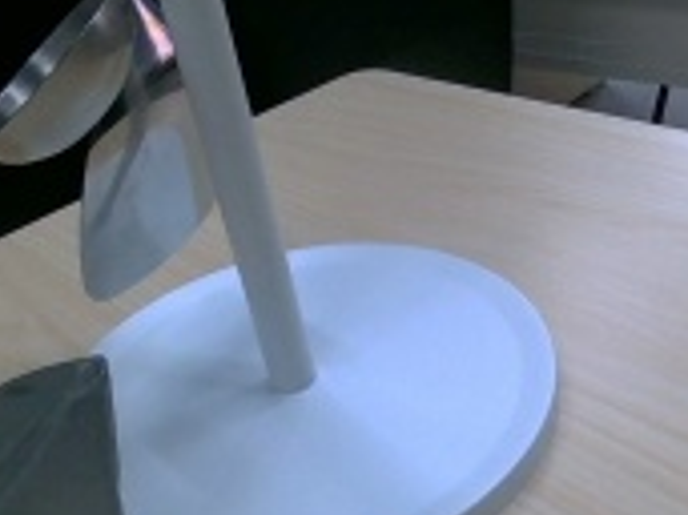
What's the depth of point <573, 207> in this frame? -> 0.443 m
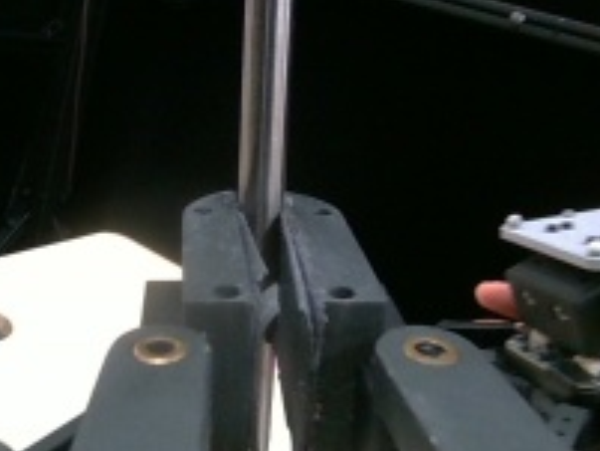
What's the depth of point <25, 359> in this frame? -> 0.450 m
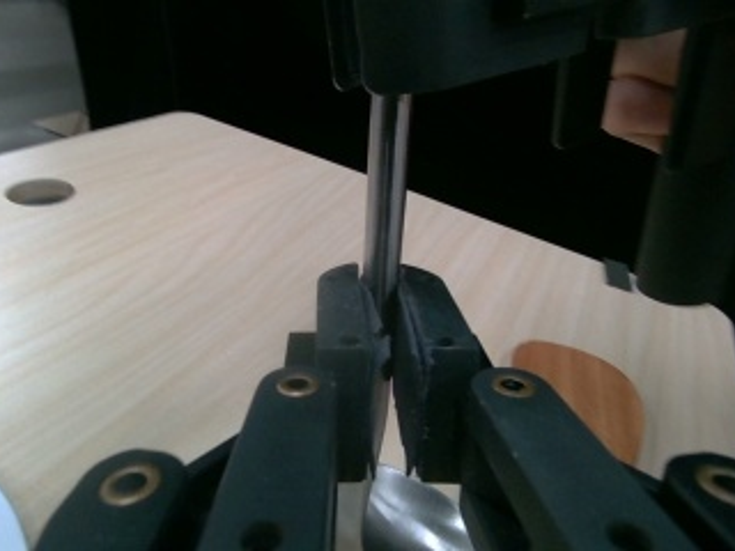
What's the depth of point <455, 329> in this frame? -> 0.083 m
